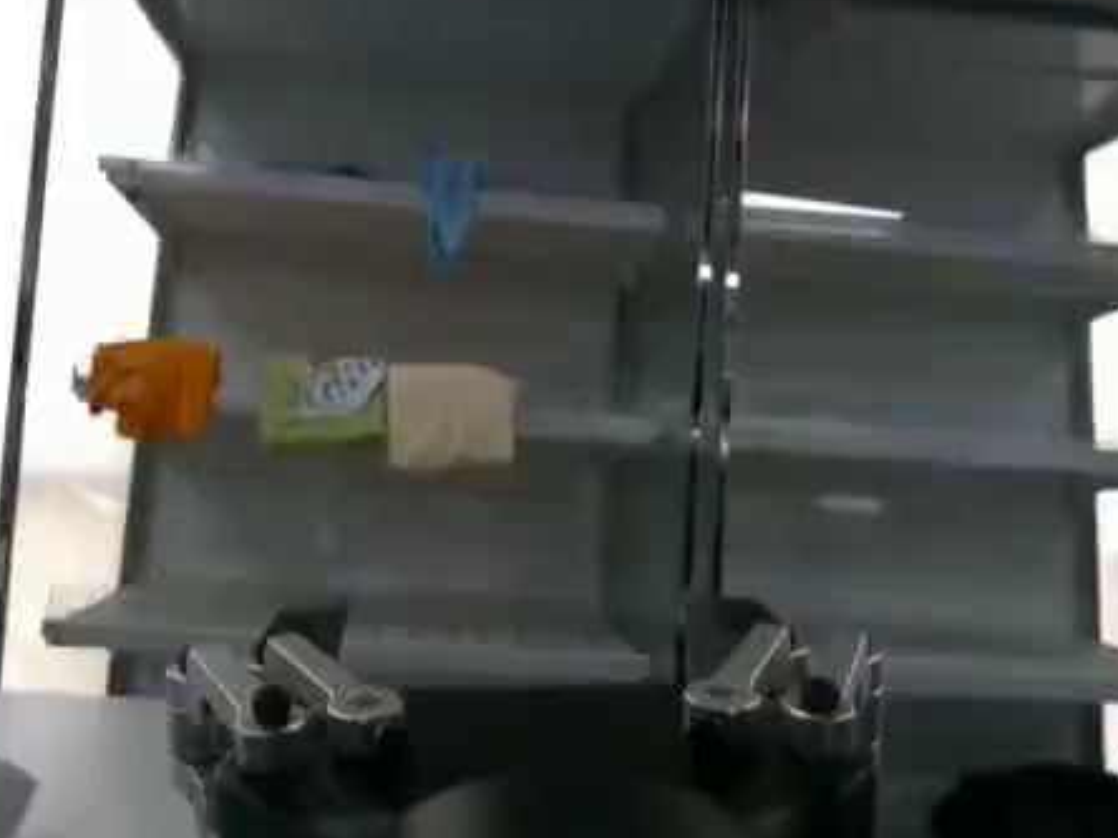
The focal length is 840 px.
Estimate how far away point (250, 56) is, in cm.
162.1
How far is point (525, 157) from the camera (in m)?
1.69
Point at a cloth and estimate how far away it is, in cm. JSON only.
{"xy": [451, 401], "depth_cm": 125.8}
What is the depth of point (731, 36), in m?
1.19
